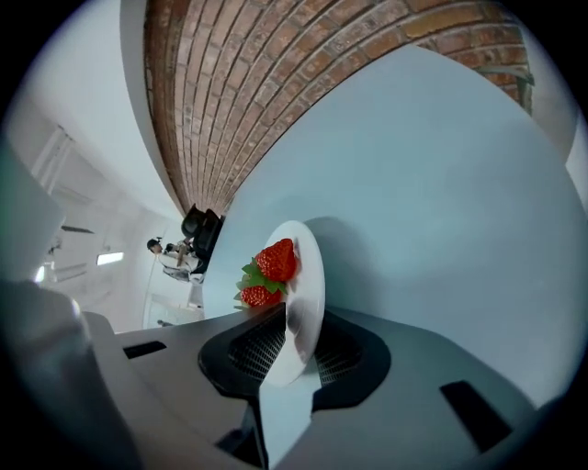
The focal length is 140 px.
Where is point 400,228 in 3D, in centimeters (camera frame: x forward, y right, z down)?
(7.9, 7.0, -0.4)

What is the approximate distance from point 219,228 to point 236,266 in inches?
45.41

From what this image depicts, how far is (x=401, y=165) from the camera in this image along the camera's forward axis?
0.290ft

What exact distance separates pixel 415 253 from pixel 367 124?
0.17m

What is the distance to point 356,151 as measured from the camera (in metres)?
0.14

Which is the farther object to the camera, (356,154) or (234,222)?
(234,222)

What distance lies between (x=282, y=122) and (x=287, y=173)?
343 mm

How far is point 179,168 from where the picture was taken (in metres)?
0.90

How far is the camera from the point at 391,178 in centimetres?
9.3

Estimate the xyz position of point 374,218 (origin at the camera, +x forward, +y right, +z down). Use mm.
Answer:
(97, 60, -13)

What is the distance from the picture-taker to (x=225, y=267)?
0.40 meters

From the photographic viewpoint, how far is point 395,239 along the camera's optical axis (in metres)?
0.08

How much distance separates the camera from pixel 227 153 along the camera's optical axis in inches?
26.49

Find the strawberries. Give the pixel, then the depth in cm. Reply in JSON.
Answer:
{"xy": [273, 265], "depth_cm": 12.2}

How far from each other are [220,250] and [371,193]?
0.67m

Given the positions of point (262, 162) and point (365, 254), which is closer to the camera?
point (365, 254)

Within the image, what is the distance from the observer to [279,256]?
0.12 metres

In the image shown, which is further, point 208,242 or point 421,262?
point 208,242
